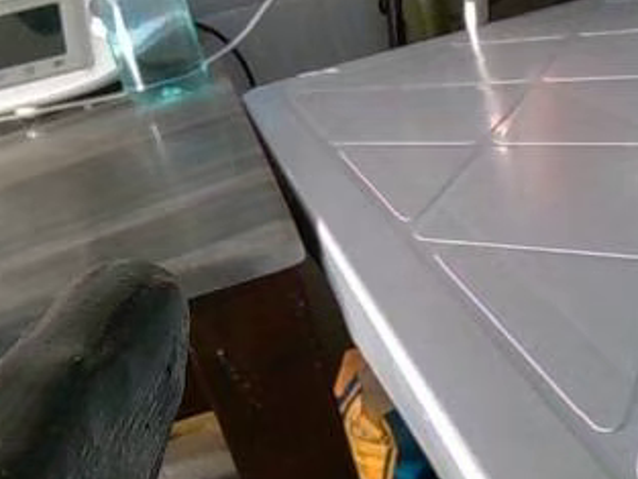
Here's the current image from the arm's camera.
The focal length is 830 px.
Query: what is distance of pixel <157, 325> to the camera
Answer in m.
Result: 0.094 m.
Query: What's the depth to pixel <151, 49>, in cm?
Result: 68.6 cm.
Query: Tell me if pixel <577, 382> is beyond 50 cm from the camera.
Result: No.
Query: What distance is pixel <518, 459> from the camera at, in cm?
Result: 19.5 cm.
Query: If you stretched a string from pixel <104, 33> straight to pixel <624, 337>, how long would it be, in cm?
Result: 55.7 cm.
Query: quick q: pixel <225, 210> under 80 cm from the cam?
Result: Yes.
